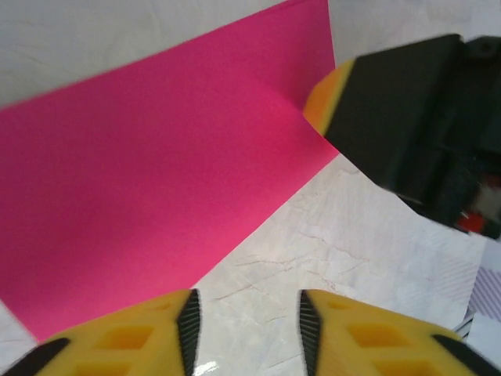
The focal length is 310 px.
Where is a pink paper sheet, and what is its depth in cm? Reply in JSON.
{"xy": [139, 170], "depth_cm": 12.4}
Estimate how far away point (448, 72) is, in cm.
11.1
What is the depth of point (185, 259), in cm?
14.7
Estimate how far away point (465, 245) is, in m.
0.448
